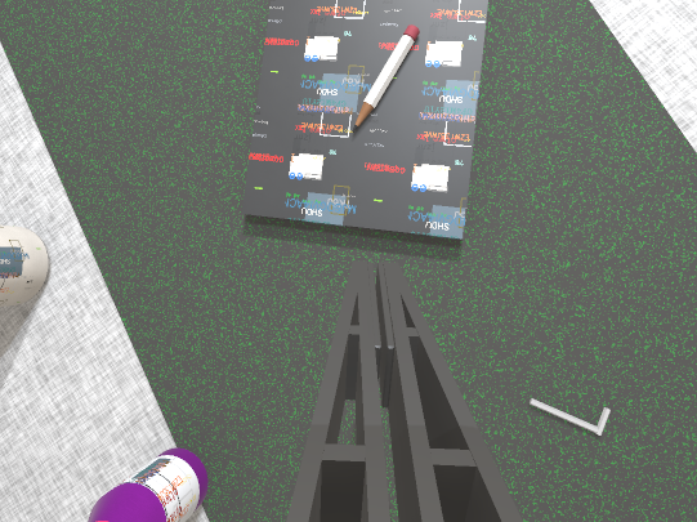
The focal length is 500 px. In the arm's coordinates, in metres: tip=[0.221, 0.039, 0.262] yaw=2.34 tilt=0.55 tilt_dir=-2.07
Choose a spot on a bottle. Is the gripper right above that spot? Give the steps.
Bottle: pixel (156, 491)
Spot straight below the gripper: (407, 271)
Offset right in the picture ≈ -0.155 m
Offset up in the picture ≈ -0.147 m
Picture right, in the arm's axes = (cos(yaw), sin(yaw)) = (cos(2.34), sin(2.34)) = (-0.696, 0.718)
Picture up, in the arm's axes = (-sin(yaw), cos(yaw)) = (-0.718, -0.696)
Move = offset right × picture right + offset up × picture up = -0.155 × (-0.696, 0.718) + (-0.147) × (-0.718, -0.696) = (0.213, -0.009) m
New position = tip + move = (0.221, 0.039) + (0.213, -0.009) = (0.434, 0.030) m
Distance to move = √(0.213² + (-0.009)²) = 0.213 m
Lined up (within 0.02 m)? 0.213 ≥ 0.02, so no
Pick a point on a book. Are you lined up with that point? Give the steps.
Book: pixel (342, 53)
Spot straight below the gripper: (407, 271)
Offset right in the picture ≈ -0.051 m
Offset up in the picture ≈ 0.160 m
Picture right, in the arm's axes = (cos(yaw), sin(yaw)) = (cos(2.34), sin(2.34)) = (-0.696, 0.718)
Picture up, in the arm's axes = (-sin(yaw), cos(yaw)) = (-0.718, -0.696)
Move = offset right × picture right + offset up × picture up = -0.051 × (-0.696, 0.718) + 0.160 × (-0.718, -0.696) = (-0.079, -0.148) m
New position = tip + move = (0.221, 0.039) + (-0.079, -0.148) = (0.142, -0.109) m
Distance to move = √((-0.079)² + (-0.148)²) = 0.168 m
Lined up (within 0.02 m)? 0.168 ≥ 0.02, so no
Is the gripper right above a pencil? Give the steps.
Pencil: pixel (388, 72)
Spot straight below the gripper: (407, 271)
Offset right in the picture ≈ -0.016 m
Offset up in the picture ≈ 0.140 m
Picture right, in the arm's axes = (cos(yaw), sin(yaw)) = (cos(2.34), sin(2.34)) = (-0.696, 0.718)
Picture up, in the arm's axes = (-sin(yaw), cos(yaw)) = (-0.718, -0.696)
Move = offset right × picture right + offset up × picture up = -0.016 × (-0.696, 0.718) + 0.140 × (-0.718, -0.696) = (-0.089, -0.109) m
New position = tip + move = (0.221, 0.039) + (-0.089, -0.109) = (0.132, -0.070) m
Distance to move = √((-0.089)² + (-0.109)²) = 0.141 m
Lined up (within 0.02 m)? 0.141 ≥ 0.02, so no
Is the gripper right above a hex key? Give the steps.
Hex key: pixel (573, 419)
Spot straight below the gripper: (407, 271)
Offset right in the picture ≈ 0.111 m
Offset up in the picture ≈ -0.092 m
Picture right, in the arm's axes = (cos(yaw), sin(yaw)) = (cos(2.34), sin(2.34)) = (-0.696, 0.718)
Picture up, in the arm's axes = (-sin(yaw), cos(yaw)) = (-0.718, -0.696)
Move = offset right × picture right + offset up × picture up = 0.111 × (-0.696, 0.718) + (-0.092) × (-0.718, -0.696) = (-0.011, 0.144) m
New position = tip + move = (0.221, 0.039) + (-0.011, 0.144) = (0.210, 0.183) m
Distance to move = √((-0.011)² + 0.144²) = 0.144 m
Lined up (within 0.02 m)? 0.144 ≥ 0.02, so no
